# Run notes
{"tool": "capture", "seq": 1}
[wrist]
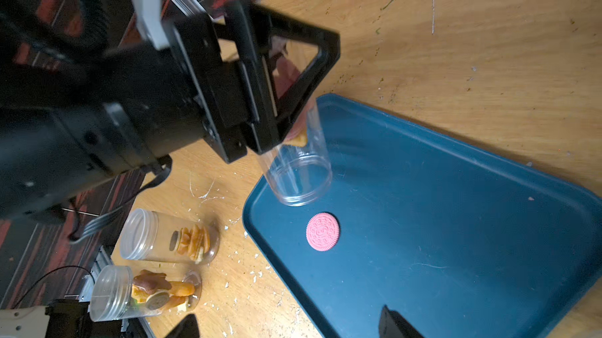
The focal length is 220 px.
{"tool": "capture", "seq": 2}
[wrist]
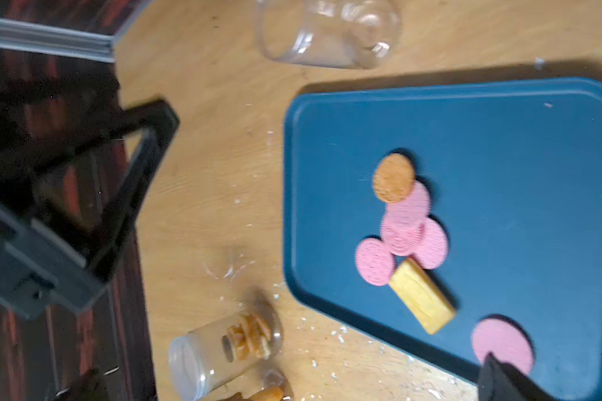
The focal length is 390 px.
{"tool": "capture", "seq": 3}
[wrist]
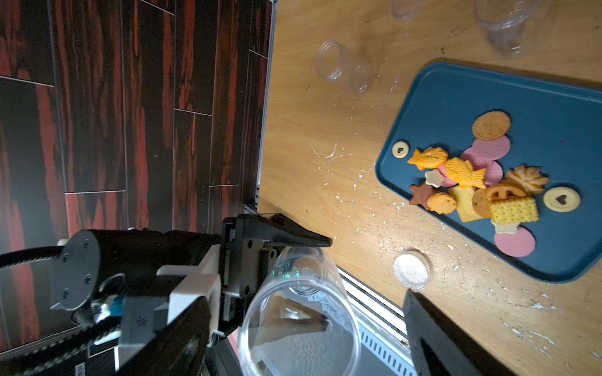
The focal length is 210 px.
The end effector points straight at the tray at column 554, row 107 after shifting 12.7 inches right and 2.0 inches up.
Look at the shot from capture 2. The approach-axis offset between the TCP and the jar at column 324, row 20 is 9.5 inches.
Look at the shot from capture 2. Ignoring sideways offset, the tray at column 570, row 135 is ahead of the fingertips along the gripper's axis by 7.1 inches.
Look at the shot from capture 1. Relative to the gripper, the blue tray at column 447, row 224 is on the right.
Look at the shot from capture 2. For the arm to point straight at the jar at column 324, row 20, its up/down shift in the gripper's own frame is 2.0 inches up.
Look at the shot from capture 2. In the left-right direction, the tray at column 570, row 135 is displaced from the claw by 7.2 inches right.
